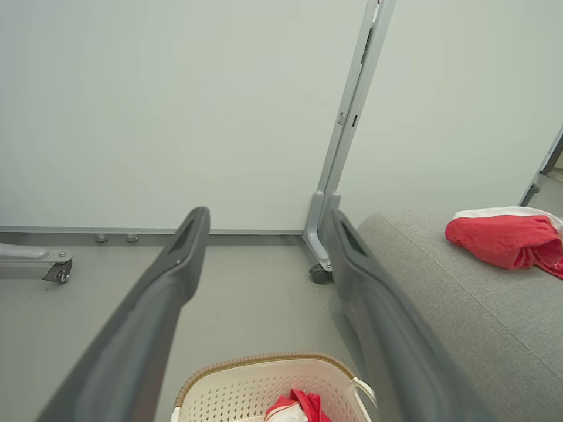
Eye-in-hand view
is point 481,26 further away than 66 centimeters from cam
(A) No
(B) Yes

(B) Yes

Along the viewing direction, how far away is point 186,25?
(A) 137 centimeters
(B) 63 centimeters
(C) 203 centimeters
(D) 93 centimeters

(B) 63 centimeters

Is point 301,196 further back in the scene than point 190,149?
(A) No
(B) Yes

(B) Yes

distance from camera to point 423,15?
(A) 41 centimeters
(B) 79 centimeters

(B) 79 centimeters

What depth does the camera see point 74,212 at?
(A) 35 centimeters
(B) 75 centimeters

(B) 75 centimeters

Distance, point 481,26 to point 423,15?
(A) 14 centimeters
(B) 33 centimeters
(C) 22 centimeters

(C) 22 centimeters

